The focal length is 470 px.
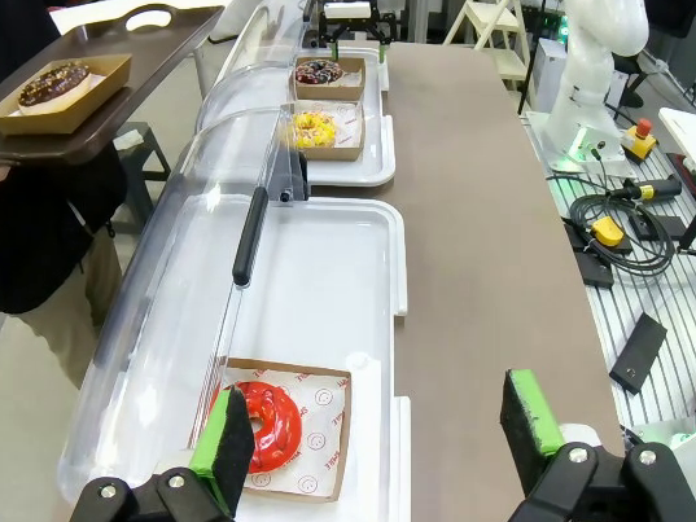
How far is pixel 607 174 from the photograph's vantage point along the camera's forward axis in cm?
93.5

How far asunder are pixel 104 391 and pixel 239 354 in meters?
0.192

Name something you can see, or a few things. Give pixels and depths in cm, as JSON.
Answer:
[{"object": "red donut", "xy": [267, 426], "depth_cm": 41.0}]

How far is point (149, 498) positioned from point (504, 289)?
0.529m

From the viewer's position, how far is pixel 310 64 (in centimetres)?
84.9

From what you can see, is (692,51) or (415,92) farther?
(692,51)

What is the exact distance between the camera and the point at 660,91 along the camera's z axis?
289.9 cm

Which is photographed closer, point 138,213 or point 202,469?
point 202,469

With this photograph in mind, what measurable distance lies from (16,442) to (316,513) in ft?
4.641

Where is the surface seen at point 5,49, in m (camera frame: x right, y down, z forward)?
(-0.471, -0.290, 0.476)

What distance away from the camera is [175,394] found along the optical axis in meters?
0.286

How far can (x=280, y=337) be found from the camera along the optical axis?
508 millimetres

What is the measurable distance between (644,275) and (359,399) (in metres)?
0.611

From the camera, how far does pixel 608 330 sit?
2.281 feet

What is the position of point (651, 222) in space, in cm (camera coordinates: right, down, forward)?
(62.7, -7.7, 82.8)

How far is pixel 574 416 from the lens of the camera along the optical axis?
0.450 meters

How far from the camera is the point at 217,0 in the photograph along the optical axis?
4.251ft

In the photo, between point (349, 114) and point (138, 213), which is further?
point (138, 213)
